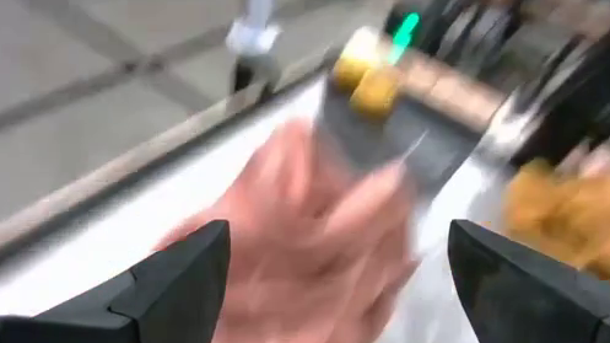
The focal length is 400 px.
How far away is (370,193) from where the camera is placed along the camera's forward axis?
13.98 inches

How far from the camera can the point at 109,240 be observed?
1.317ft

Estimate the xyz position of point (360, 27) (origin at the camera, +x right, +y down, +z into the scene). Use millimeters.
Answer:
(418, -1089, 3007)

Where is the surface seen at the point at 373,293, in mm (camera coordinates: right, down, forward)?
(64, 113, 368)

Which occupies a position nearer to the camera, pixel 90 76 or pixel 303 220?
pixel 303 220

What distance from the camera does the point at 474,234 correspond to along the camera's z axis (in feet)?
0.31

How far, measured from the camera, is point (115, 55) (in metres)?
2.18

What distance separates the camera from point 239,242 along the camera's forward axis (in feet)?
1.14

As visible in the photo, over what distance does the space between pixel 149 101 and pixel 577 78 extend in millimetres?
1854

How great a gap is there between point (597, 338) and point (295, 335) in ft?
0.92

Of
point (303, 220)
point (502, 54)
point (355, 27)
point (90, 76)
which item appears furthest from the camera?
point (355, 27)

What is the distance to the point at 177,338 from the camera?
73 millimetres

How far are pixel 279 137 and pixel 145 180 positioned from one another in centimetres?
19.9

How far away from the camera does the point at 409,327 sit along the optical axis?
0.39 meters

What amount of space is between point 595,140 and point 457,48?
2098 millimetres

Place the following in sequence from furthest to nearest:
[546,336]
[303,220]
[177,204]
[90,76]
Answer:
[90,76] → [177,204] → [303,220] → [546,336]

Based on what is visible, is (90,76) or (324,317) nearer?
(324,317)

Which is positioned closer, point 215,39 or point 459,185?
point 459,185

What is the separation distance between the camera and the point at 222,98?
2.09 m

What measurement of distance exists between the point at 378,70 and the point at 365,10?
3.02m

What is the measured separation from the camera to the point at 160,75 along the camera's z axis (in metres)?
2.13

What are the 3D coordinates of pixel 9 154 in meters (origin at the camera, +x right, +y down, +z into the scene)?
(-1.177, -0.068, 1.570)

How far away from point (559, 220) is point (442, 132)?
0.21 m
